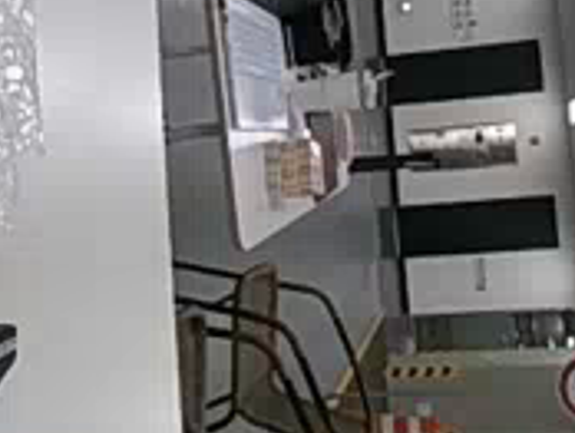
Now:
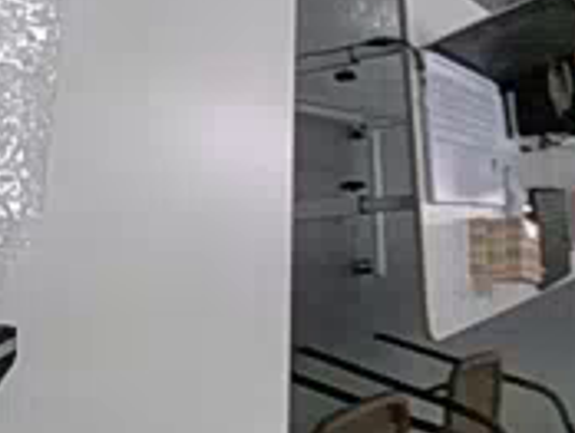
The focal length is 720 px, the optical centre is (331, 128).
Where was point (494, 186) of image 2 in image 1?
[280, 112]
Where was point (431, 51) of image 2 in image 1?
out of view
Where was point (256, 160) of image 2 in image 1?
[136, 98]
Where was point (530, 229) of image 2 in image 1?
[315, 148]
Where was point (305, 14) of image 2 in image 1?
out of view
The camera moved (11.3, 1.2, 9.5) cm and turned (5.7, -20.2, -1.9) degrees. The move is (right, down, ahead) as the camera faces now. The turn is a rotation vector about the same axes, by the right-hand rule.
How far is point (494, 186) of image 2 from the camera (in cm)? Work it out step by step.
In image 1: (280, 112)
Lens distortion: small
Without the rotation = (280, 112) rotated by (-5.7, 20.2, 1.9) degrees = (539, 188)
Parallax in x = 539 - 494 = 45 px
Pixels from centre = 539 - 331 = 208 px
Depth = (focal length * move right - pixels from centre * move ahead) / parallax = (720 * 11.3 - 208 * 9.5) / 45 = (8136 - 1976) / 45 = 6160 / 45 = 136.9 cm
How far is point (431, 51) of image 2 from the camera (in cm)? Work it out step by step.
In image 1: out of view, so can't triangulate
Depth by eye ≈ 112.7 cm
